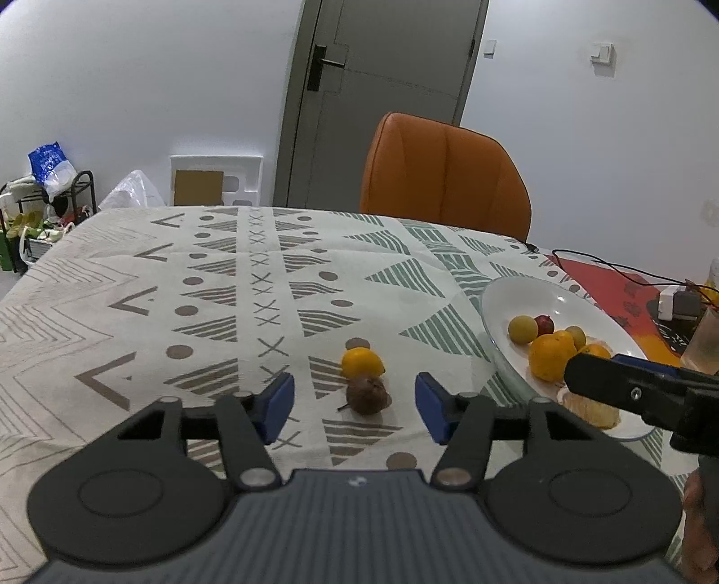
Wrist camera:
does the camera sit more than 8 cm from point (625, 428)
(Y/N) Y.
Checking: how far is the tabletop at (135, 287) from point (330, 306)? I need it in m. The actual distance between the tabletop at (135, 287) and point (330, 306) is close to 0.175 m.
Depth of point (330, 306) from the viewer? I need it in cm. Point (330, 306) lies at roughly 27.1 cm from the camera.
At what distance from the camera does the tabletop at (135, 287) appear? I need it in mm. Measured from the camera, the tabletop at (135, 287) is 246 mm away.
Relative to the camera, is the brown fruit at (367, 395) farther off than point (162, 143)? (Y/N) N.
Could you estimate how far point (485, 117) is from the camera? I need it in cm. The camera sees point (485, 117) at a depth of 134.3 cm.
